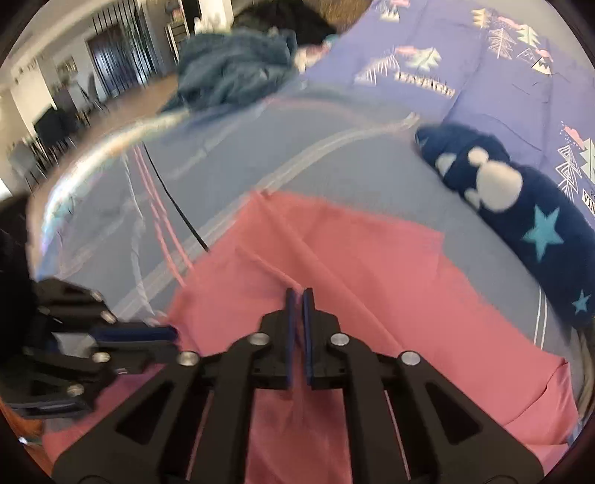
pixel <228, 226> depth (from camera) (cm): 19.2
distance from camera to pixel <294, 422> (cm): 8.8
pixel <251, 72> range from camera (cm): 51.3
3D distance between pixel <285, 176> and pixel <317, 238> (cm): 9.1
